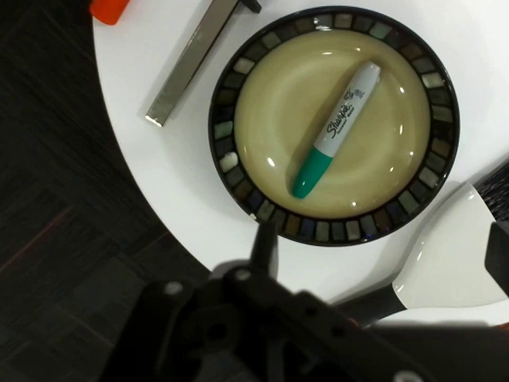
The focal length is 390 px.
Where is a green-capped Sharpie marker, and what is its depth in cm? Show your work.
Pixel: (336, 130)
Edges: (296, 197), (374, 63)
Span in pixels = √((374 − 296)² + (197 − 63)²) = 155 px
Physical span ≈ 13.6 cm
Distance from the camera = focal length × physical span / span in pixels = 390 × 13.6 / 155 = 34.2 cm
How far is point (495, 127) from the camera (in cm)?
37.6
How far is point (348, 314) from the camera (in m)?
0.45
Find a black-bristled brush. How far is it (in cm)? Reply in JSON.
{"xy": [450, 258], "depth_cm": 42.3}
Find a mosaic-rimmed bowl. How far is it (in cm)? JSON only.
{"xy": [281, 101], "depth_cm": 34.3}
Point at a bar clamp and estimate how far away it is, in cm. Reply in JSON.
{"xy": [190, 60], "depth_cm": 32.8}
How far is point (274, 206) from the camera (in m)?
0.35
